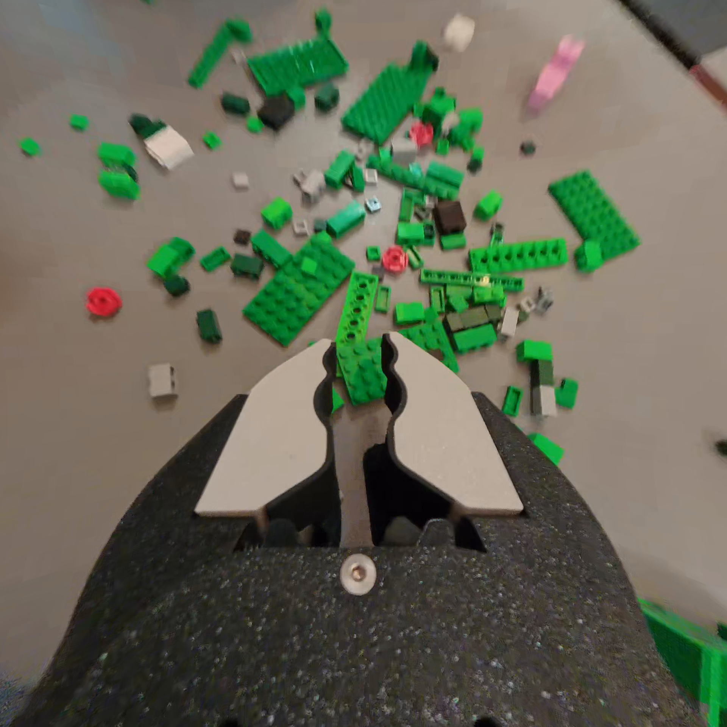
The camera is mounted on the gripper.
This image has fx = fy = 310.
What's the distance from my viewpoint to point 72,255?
approximately 176 millimetres
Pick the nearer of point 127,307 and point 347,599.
point 347,599
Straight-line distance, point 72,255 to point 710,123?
approximately 459 millimetres
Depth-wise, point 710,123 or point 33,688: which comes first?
point 33,688
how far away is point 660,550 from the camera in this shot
approximately 160 millimetres
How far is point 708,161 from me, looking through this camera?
approximately 228 millimetres
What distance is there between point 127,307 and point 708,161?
approximately 412 millimetres
